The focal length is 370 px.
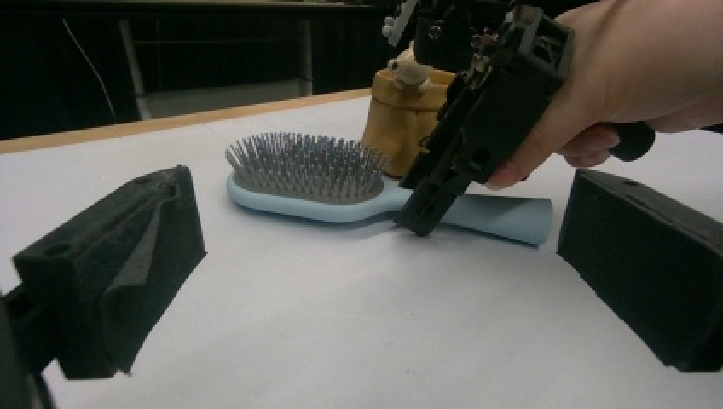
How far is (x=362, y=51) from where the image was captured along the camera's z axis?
74.05 inches

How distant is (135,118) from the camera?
1.476m

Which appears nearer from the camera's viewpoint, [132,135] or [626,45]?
[626,45]

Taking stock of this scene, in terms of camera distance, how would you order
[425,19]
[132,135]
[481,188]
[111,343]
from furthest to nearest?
[132,135], [481,188], [425,19], [111,343]

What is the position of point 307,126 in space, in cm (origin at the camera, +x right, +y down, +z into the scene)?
(-6.1, -8.8, 41.5)

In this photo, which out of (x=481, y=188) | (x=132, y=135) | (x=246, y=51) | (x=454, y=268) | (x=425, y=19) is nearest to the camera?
(x=425, y=19)

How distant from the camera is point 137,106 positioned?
4.769 feet

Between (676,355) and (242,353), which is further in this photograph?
(242,353)

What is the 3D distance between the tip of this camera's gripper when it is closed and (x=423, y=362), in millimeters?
97

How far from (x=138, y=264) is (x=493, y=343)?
16.0 cm

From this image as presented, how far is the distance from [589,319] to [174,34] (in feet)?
5.510

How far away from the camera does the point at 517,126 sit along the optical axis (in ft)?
0.588

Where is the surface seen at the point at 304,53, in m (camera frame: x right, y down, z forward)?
(-0.276, -0.720, 1.755)

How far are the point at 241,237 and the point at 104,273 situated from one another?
7.01 inches

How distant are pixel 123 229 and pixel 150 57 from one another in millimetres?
1662

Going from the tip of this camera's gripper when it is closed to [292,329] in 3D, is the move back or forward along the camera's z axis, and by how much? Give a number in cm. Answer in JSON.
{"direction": "forward", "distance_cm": 6.8}

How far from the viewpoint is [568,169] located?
0.356 metres

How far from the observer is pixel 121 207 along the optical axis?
0.068 metres

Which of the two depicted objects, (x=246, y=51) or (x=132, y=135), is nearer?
(x=132, y=135)

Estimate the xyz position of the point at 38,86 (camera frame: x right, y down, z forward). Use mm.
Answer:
(-1077, -396, 1221)

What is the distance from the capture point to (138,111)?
1.462 meters

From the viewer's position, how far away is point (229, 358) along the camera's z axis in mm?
160

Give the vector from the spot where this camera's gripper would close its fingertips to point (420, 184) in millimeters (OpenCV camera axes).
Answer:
(30, -8, 117)

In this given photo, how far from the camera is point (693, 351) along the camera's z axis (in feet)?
0.205

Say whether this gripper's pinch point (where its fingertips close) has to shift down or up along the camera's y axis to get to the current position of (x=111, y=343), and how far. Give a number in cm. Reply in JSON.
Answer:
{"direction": "down", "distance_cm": 2.8}

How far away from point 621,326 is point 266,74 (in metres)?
1.748
